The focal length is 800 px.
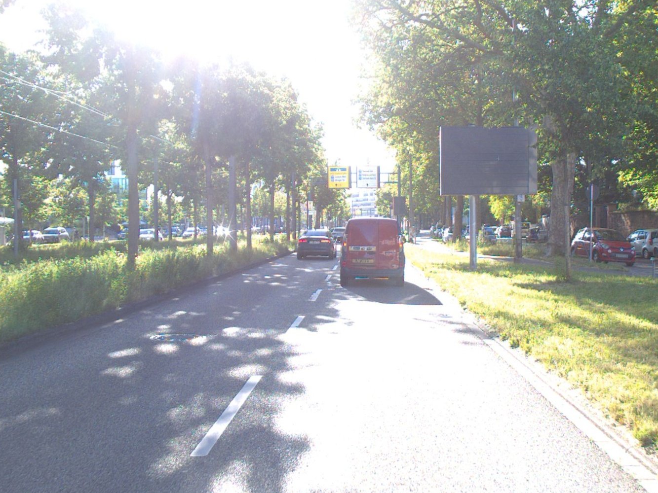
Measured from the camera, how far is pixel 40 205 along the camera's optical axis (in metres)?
69.2

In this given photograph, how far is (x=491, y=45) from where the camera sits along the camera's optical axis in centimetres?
1919

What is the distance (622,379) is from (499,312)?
633 cm

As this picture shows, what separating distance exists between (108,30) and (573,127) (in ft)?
37.1

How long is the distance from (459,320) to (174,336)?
16.6 feet

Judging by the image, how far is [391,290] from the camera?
20.4 meters

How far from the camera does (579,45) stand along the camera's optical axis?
18704 mm

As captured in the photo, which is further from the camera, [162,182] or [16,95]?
[162,182]

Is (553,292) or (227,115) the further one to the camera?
(227,115)

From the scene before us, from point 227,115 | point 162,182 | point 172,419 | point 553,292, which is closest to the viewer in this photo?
point 172,419

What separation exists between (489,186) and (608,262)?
6.53 metres

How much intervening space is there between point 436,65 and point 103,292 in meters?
24.2

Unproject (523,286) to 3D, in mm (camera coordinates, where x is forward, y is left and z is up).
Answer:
(18678, -4630, -901)

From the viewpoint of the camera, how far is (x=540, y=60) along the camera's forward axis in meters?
19.2

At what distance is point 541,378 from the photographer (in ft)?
27.8

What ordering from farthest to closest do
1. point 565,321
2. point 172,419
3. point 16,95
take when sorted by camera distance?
point 16,95 → point 565,321 → point 172,419

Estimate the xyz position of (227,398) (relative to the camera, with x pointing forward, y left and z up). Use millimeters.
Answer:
(7337, 912, -1308)

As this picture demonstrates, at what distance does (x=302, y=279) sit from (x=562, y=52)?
1001 centimetres

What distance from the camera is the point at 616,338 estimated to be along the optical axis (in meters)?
10.6

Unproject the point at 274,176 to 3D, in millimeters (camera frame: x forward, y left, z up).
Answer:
(49461, 3380, 4114)

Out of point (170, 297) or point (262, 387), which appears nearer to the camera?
point (262, 387)

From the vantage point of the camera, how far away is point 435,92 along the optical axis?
43.6m

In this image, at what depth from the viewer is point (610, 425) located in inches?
249
